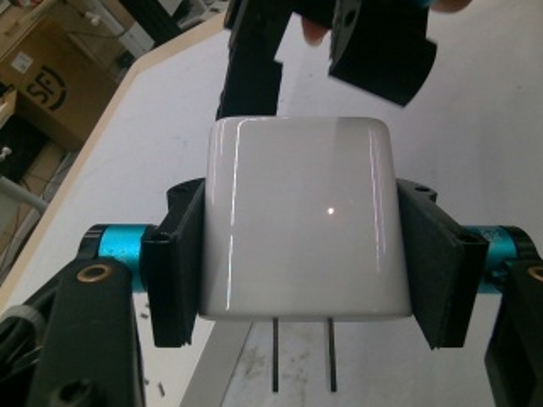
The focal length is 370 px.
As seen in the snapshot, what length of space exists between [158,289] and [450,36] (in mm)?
273

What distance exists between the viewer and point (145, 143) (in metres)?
0.43

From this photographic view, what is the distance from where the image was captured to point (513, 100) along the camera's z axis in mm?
204

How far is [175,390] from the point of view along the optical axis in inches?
6.80

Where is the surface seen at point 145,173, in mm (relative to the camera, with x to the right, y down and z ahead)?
(-134, -31, 386)

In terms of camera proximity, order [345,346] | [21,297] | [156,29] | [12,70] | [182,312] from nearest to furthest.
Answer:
1. [182,312]
2. [345,346]
3. [21,297]
4. [156,29]
5. [12,70]

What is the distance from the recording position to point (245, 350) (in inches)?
7.84

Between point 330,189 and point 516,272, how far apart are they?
40mm

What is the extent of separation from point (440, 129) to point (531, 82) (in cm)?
5.2

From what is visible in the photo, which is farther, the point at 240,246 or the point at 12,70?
the point at 12,70

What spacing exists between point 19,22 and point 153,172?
9.177ft

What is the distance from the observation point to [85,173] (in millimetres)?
471

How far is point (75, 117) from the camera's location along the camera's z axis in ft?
8.62

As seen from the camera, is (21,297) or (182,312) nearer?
(182,312)

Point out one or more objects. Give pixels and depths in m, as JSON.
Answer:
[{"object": "white charger", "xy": [299, 224], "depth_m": 0.086}]

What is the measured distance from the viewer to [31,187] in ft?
8.32

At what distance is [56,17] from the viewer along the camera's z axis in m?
2.54

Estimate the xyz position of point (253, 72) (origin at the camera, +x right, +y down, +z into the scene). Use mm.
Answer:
(-7, -52, 144)
